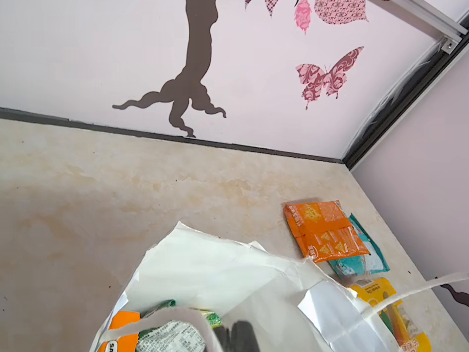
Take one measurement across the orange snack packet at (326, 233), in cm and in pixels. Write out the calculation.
Real size ≈ 11.9 cm
Opposite edges: (322, 202), (330, 259)
Size in pixels = √((330 - 322)² + (259 - 202)²) = 58 px
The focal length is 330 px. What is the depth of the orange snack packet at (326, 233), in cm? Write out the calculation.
Depth = focal length × real size / size in pixels = 330 × 11.9 / 58 = 67.7 cm
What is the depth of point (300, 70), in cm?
76.7
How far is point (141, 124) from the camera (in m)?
0.69
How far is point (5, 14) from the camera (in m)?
0.48
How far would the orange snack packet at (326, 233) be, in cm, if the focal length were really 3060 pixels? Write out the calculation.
Depth = focal length × real size / size in pixels = 3060 × 11.9 / 58 = 627.8 cm
